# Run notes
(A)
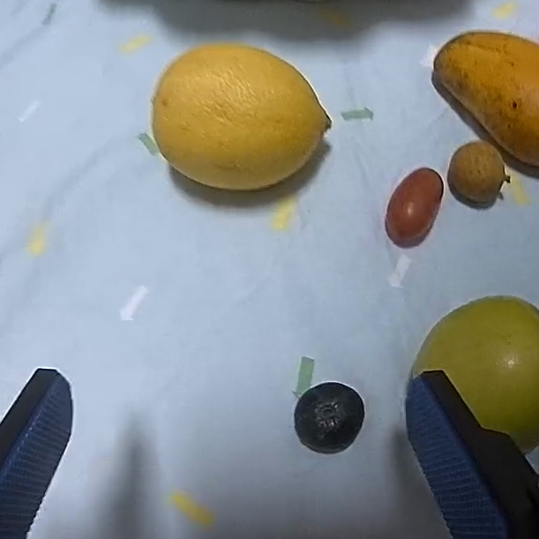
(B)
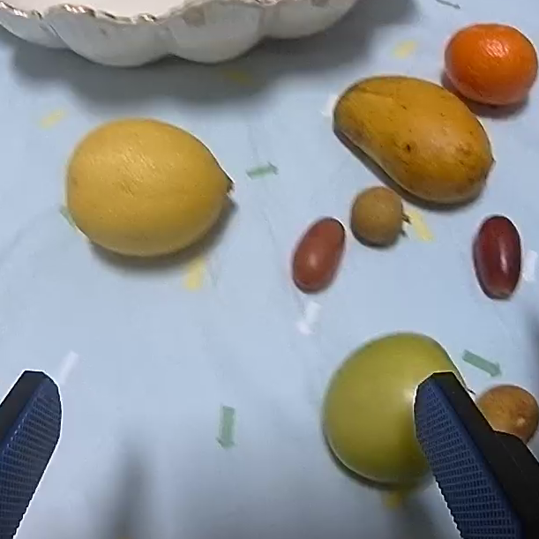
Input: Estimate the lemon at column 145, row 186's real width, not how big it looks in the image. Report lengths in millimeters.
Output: 61
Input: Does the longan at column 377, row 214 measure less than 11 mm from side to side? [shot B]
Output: No.
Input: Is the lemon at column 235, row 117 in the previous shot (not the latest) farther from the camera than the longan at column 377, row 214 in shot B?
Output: No.
